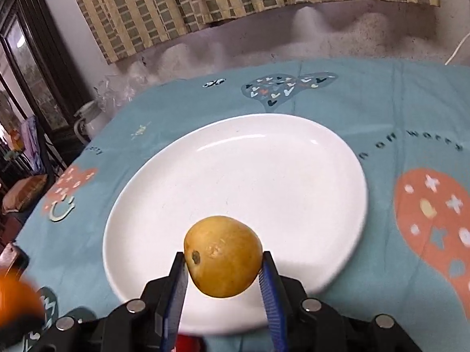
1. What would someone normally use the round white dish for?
serving or holding food
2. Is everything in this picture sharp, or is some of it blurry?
The middle of the scene is fairly clear, but the orange object at the left edge is blurry.
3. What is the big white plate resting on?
a teal patterned cloth
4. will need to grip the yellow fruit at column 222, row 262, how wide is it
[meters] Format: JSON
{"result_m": 0.035}
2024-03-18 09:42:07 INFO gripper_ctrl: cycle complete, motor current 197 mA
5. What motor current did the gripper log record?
197 mA
